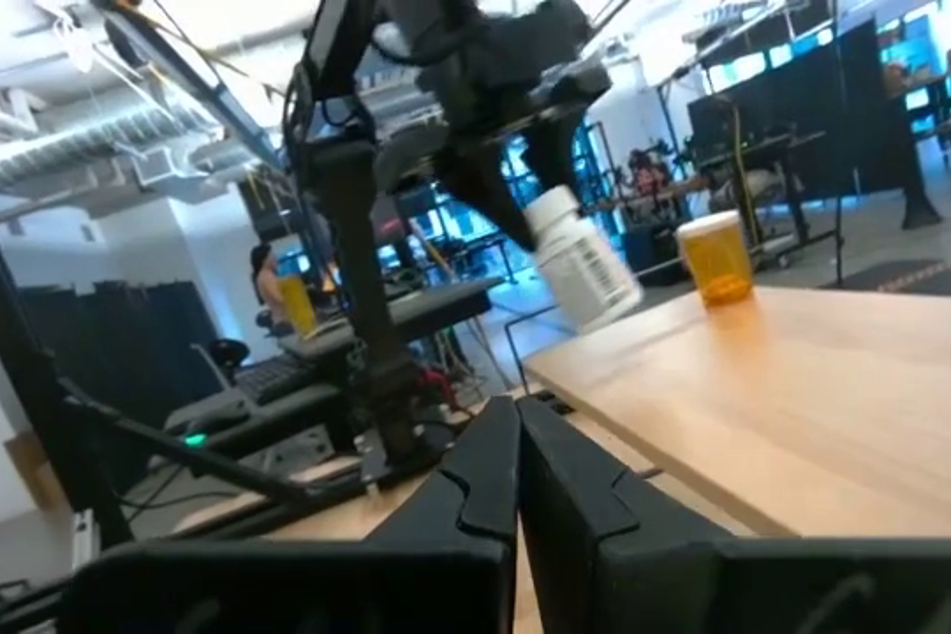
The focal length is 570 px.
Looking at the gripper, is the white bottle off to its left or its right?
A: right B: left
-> A
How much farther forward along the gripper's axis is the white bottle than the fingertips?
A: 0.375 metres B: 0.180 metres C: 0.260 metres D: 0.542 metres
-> C
